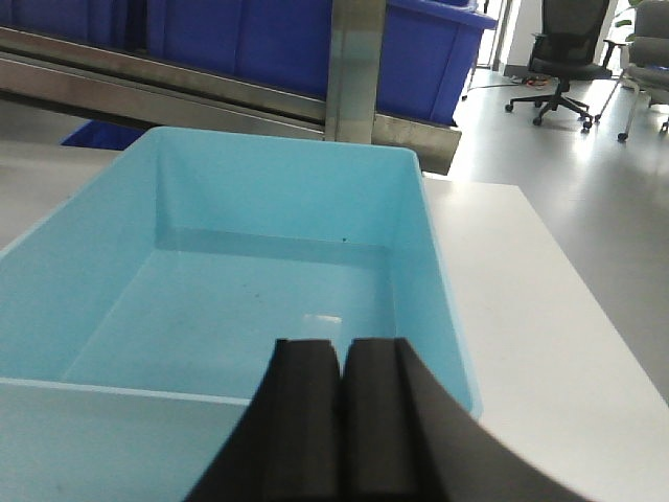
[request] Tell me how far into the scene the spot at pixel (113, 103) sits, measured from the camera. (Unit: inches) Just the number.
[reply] 28.8
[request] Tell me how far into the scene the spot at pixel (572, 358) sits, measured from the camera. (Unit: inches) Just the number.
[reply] 16.3
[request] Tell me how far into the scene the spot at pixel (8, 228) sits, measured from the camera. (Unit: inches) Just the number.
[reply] 19.2
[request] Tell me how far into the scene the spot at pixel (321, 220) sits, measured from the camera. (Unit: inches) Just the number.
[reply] 20.4
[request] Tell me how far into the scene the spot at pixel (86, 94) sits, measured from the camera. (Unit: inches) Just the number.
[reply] 28.7
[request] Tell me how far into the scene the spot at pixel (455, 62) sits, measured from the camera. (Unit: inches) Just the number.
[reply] 28.5
